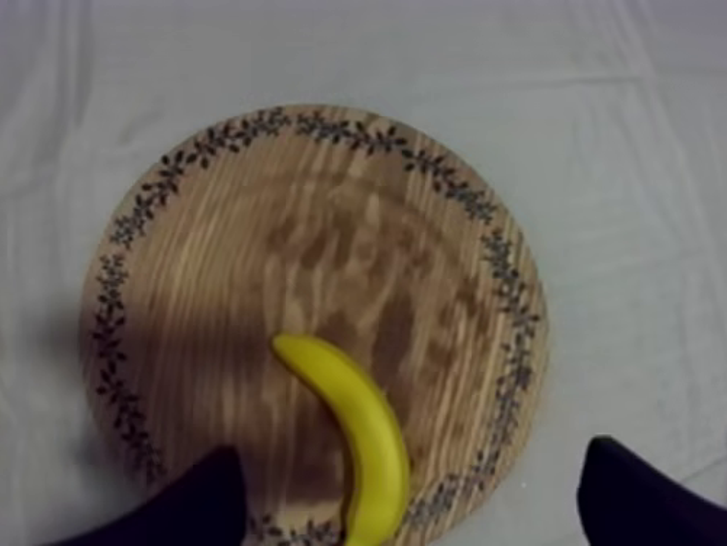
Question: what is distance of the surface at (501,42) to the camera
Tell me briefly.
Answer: Looks like 45.6 cm.

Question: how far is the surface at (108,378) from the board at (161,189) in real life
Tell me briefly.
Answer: Roughly 14.6 cm.

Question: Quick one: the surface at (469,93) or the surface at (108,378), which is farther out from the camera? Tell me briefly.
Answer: The surface at (469,93), I'd say.

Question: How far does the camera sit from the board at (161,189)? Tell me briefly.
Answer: Close to 40.5 cm.

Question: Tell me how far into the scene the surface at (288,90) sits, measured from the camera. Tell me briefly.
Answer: 44.2 cm from the camera.

